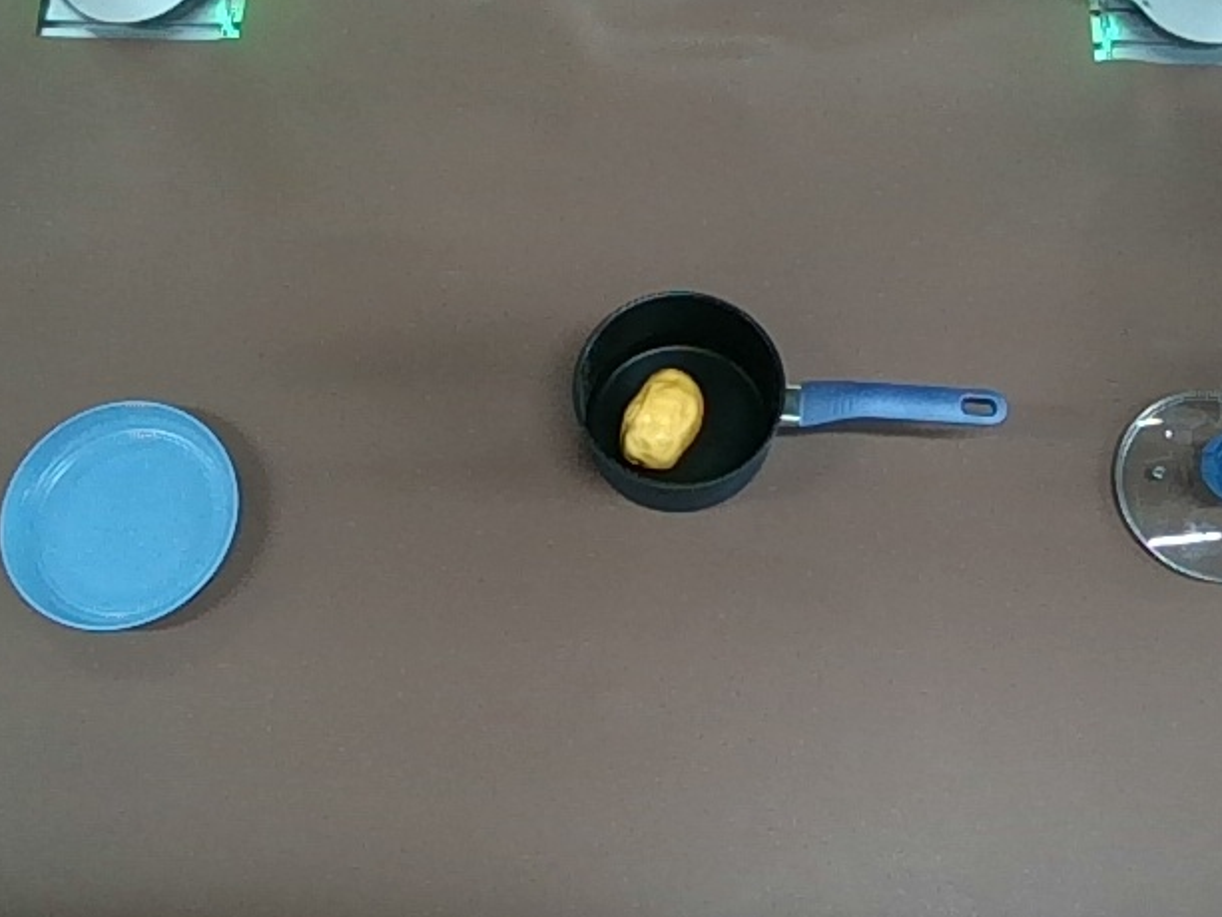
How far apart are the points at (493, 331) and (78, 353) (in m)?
0.367
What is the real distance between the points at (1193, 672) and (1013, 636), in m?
0.146
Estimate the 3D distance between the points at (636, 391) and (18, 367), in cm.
54.7
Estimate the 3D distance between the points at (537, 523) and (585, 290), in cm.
22.2
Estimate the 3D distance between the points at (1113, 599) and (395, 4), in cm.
86.8
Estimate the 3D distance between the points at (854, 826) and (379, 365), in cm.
55.9
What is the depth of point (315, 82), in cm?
123.9
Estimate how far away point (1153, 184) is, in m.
1.202
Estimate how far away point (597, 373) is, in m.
1.117
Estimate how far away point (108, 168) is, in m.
1.208
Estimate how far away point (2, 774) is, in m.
1.030
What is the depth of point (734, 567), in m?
1.086
